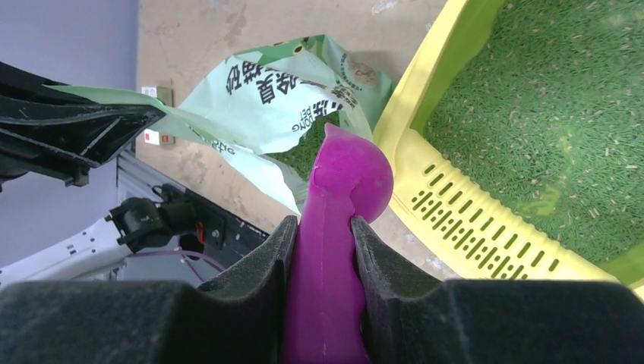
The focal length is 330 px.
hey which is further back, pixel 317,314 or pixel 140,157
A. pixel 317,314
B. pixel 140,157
B.
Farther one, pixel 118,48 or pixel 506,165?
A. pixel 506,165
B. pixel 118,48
B.
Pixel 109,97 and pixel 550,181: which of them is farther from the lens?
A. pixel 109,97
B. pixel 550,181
B.
